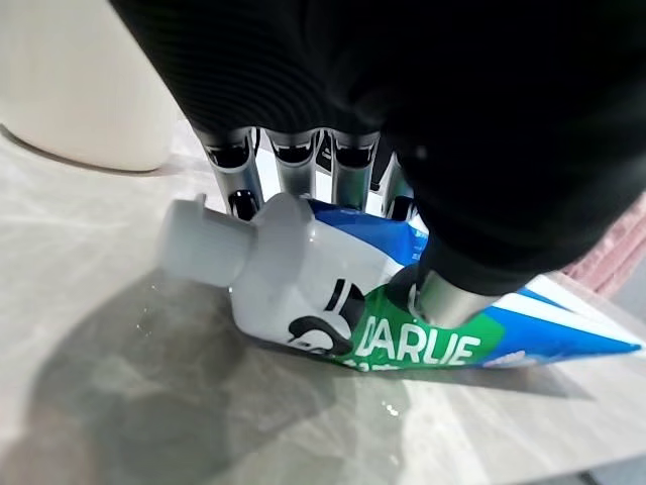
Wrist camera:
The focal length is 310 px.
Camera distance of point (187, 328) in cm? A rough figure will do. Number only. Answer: 14
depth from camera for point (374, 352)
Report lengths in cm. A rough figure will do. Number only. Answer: 15
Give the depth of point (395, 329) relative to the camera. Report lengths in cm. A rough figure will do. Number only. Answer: 14
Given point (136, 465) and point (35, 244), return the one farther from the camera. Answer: point (35, 244)
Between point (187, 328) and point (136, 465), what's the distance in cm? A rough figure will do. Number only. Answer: 6
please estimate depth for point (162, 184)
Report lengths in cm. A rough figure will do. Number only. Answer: 25
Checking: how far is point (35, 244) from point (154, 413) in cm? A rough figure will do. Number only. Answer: 11
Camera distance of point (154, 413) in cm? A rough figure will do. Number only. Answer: 11
